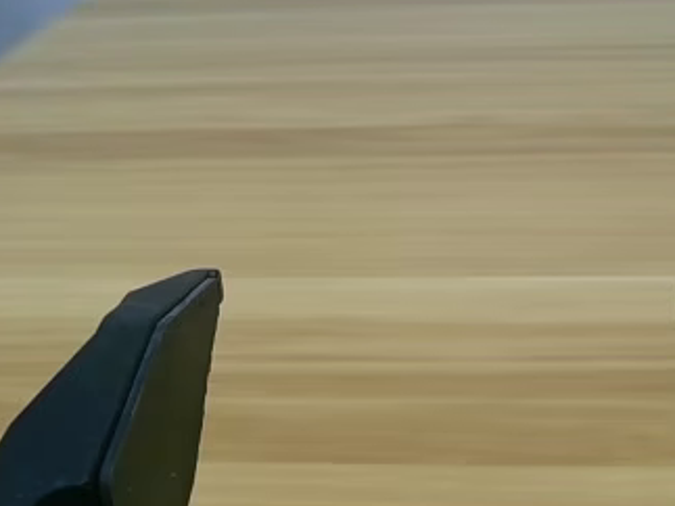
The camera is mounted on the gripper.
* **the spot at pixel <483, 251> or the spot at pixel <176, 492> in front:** the spot at pixel <176, 492>
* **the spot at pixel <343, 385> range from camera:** 25 centimetres
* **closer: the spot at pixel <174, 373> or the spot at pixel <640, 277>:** the spot at pixel <174, 373>
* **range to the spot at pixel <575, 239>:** 30 centimetres
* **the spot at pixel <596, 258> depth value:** 29 centimetres
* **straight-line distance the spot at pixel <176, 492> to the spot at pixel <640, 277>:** 22 centimetres
